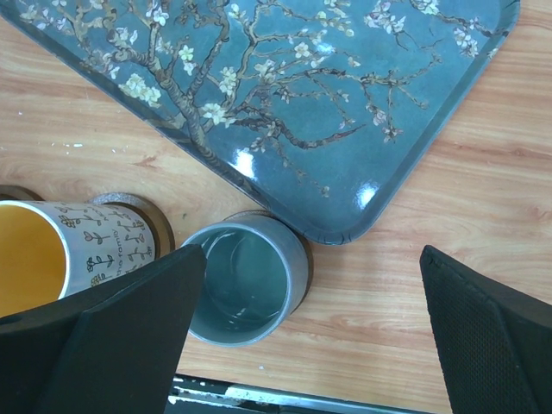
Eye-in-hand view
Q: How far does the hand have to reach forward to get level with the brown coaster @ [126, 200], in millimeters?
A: around 154 millimeters
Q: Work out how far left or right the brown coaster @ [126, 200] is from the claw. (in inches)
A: left 7.3 inches
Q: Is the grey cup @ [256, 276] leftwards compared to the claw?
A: yes
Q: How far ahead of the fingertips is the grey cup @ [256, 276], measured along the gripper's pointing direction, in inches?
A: around 3.6 inches
